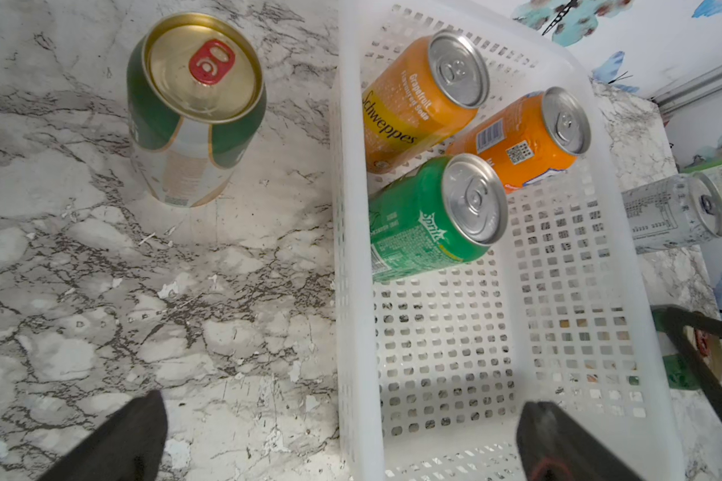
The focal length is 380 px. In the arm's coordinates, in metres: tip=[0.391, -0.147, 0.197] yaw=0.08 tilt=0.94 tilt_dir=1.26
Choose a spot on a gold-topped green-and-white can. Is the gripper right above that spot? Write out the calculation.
Gold-topped green-and-white can: pixel (194, 113)
Going straight down, the gripper lands at: (209, 385)
Gap right in the image ≈ -0.040 m
Gap up in the image ≈ 0.108 m
Image right, in the arm's axes = (cos(yaw), sin(yaw)) = (cos(0.08), sin(0.08)) = (0.997, 0.080)
Image up, in the arm's axes = (-sin(yaw), cos(yaw)) = (-0.080, 0.997)
Move = gap right * image right + gap up * image up = -0.040 * (0.997, 0.080) + 0.108 * (-0.080, 0.997) = (-0.049, 0.104) m
New position = tip + move = (0.391, -0.147) + (-0.049, 0.104) = (0.342, -0.043) m
Distance to move = sqrt((-0.049)^2 + 0.104^2) = 0.115 m
Lined up (within 0.02 m)? 0.115 >= 0.02, so no
